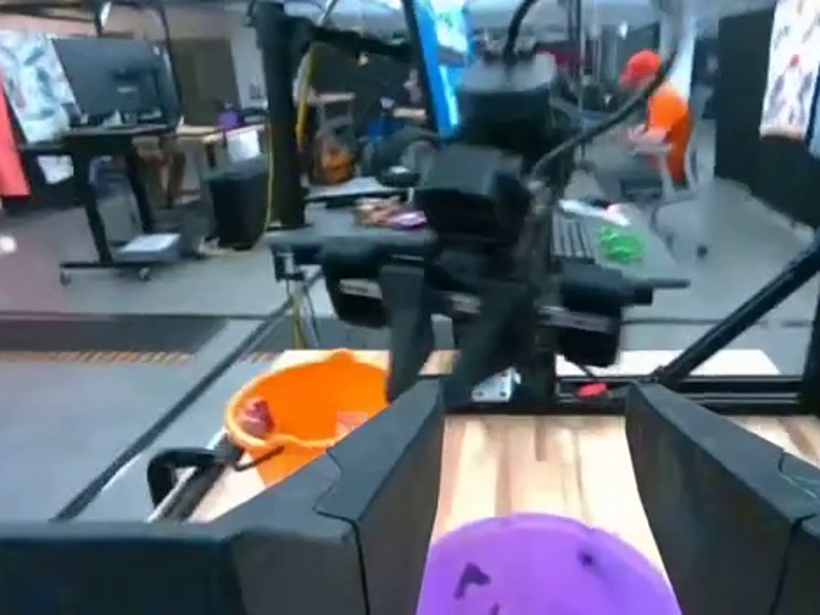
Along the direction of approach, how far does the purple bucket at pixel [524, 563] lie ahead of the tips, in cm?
It's 21.6 cm.

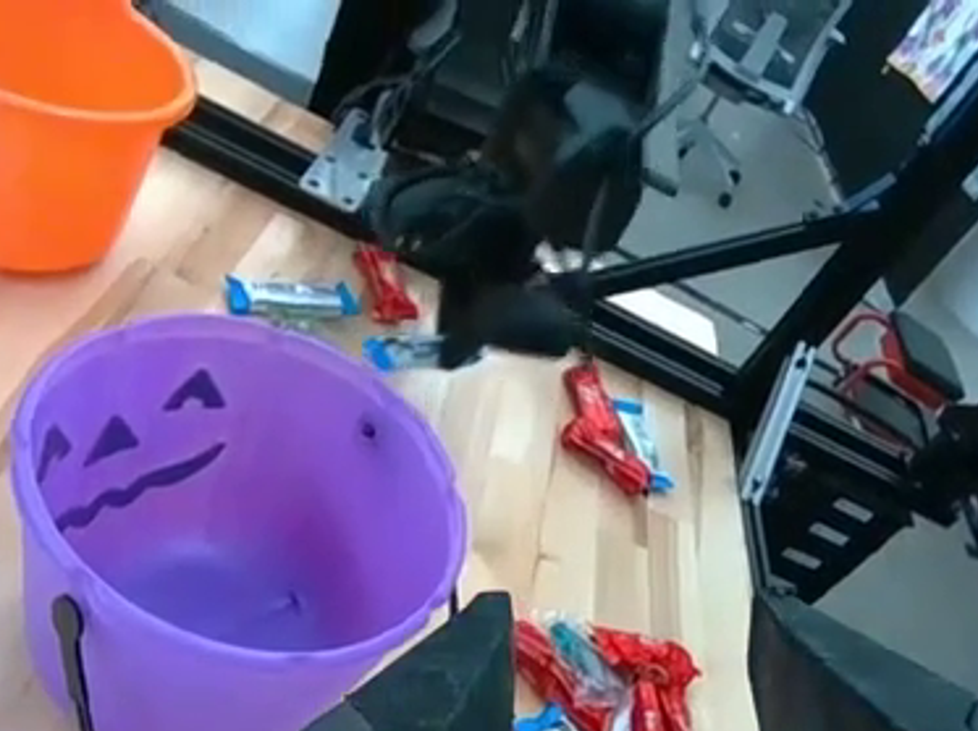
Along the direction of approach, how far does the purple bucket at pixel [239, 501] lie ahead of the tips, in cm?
It's 31.6 cm.

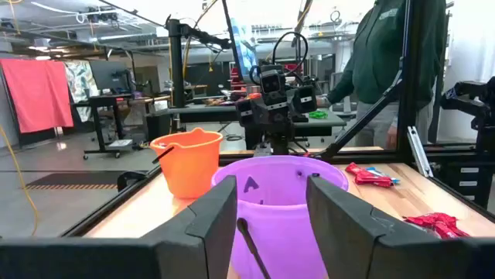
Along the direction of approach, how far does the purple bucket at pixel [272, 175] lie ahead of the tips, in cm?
It's 27.7 cm.

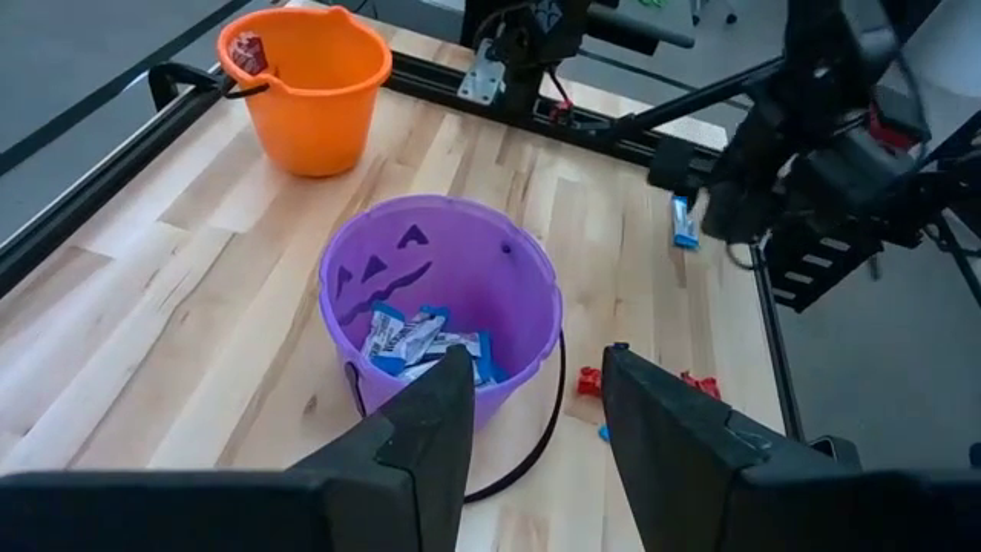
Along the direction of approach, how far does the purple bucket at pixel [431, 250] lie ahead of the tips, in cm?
It's 33.1 cm.

